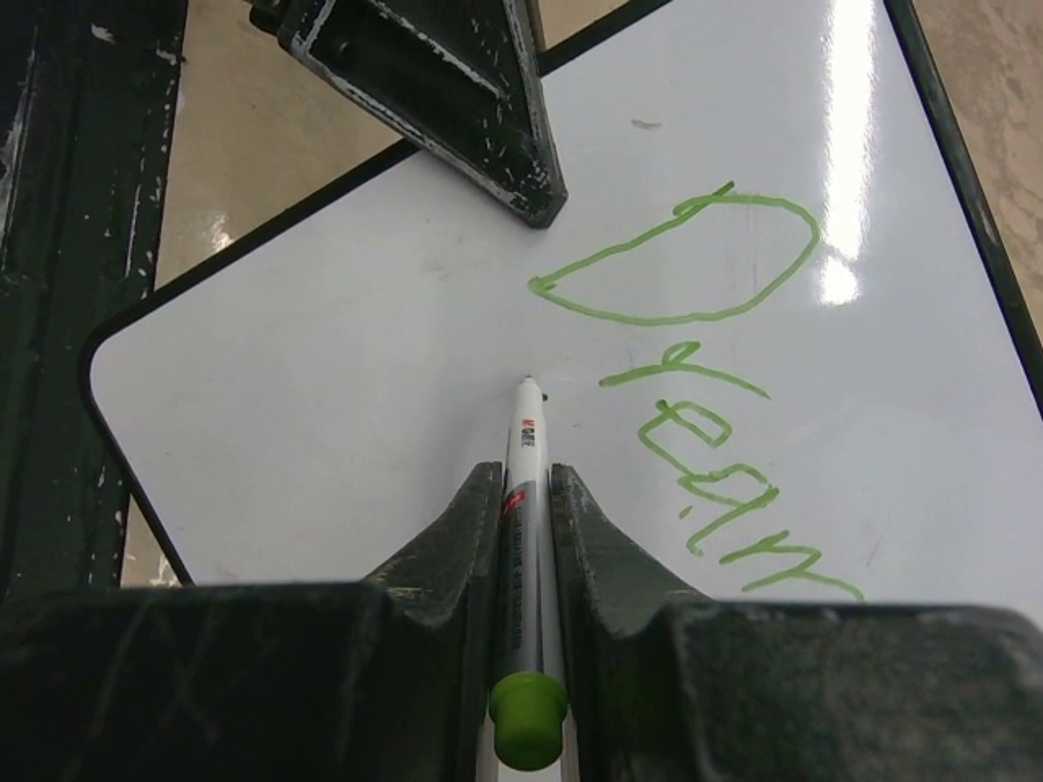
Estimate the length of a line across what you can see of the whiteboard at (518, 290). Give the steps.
Real size ≈ 24.7 cm
Opposite edges: (192, 276), (1001, 313)
Size in the image = √((1001 − 192)² + (313 − 276)²) = 810 px
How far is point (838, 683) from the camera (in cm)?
3.2
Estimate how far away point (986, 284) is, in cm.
16.5
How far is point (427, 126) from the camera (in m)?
0.171
